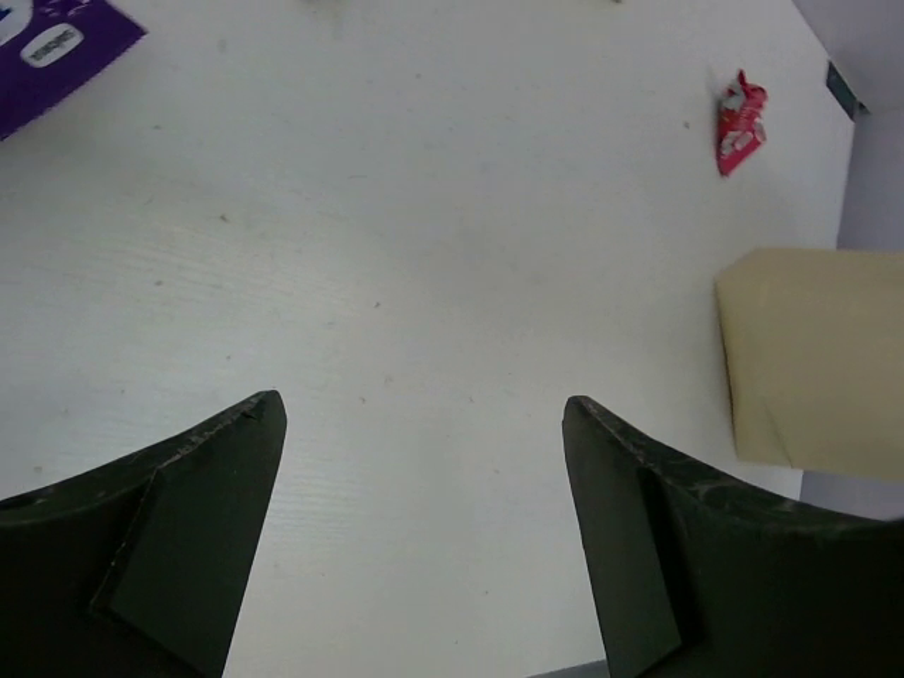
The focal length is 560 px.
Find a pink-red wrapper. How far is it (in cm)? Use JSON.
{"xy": [739, 120], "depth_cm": 51.2}
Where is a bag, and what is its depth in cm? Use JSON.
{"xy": [819, 360], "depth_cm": 47.9}
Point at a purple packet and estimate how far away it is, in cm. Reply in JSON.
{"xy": [57, 50], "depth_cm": 21.3}
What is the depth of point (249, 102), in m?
0.270
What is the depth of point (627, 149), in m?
0.450
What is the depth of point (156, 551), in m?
0.085
